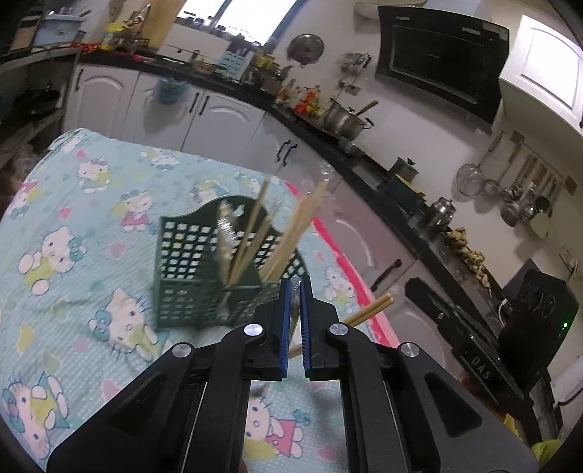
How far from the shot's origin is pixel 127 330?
0.675ft

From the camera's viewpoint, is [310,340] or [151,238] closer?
[310,340]

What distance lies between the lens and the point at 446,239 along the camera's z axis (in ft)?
2.609

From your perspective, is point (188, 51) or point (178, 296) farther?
point (188, 51)

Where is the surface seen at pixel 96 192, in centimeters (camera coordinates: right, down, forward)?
(-37.3, -8.1, 31.2)

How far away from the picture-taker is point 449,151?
3.055 feet

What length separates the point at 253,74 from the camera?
1.442 m

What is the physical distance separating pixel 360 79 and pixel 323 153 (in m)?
1.132

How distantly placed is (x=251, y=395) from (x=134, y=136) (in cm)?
141.3

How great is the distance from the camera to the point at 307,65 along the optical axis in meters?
1.583

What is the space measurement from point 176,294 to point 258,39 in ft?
6.583

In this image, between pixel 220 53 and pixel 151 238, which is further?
pixel 220 53

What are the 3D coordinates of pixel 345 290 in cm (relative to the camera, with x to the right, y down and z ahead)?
(12.2, 12.1, 49.6)

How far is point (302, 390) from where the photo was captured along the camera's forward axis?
10.55 inches

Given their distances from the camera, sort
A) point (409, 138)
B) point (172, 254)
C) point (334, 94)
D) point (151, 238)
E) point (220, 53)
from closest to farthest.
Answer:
1. point (172, 254)
2. point (151, 238)
3. point (409, 138)
4. point (220, 53)
5. point (334, 94)

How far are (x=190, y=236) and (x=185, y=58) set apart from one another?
1741mm

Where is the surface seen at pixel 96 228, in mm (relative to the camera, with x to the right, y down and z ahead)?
(-313, -11, 269)

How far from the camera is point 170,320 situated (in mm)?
235

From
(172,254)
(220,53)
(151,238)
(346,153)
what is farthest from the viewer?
(220,53)

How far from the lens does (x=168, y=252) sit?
25.0 centimetres

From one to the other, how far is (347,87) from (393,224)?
4.827ft

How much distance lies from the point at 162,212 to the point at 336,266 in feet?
1.353

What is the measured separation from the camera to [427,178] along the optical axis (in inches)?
40.96
